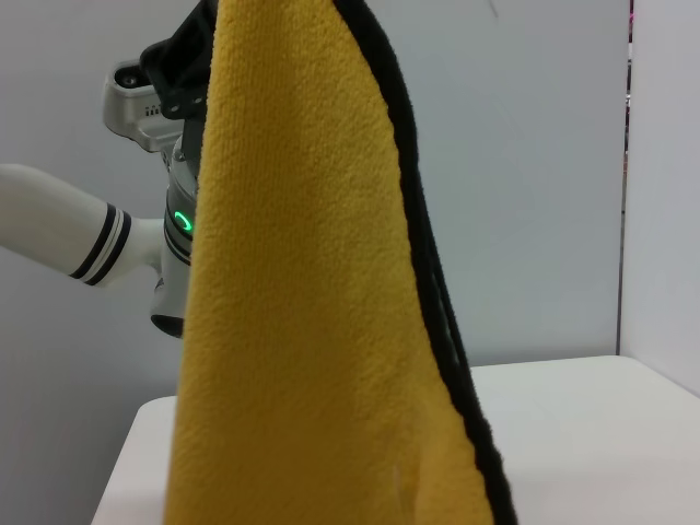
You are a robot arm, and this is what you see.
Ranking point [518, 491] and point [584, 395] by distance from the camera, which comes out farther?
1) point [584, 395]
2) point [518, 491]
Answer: 1
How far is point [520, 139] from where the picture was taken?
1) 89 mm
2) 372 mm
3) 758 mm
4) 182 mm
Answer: 3
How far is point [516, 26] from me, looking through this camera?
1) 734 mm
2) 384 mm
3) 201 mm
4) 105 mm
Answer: 1
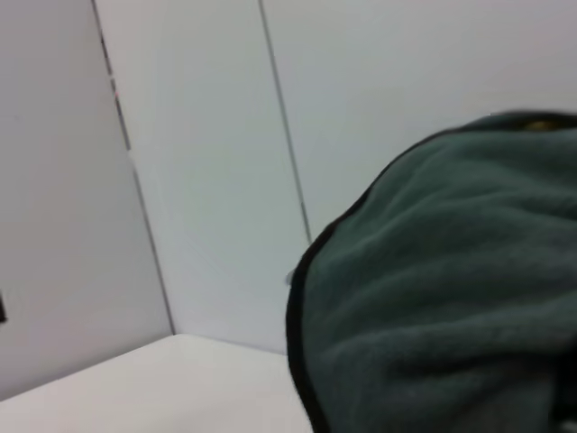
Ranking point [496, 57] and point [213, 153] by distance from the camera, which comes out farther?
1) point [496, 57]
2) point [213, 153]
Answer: 2
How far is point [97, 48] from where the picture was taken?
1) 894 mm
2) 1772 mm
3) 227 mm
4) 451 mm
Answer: 1
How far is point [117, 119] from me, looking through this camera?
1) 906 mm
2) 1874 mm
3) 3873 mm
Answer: 1
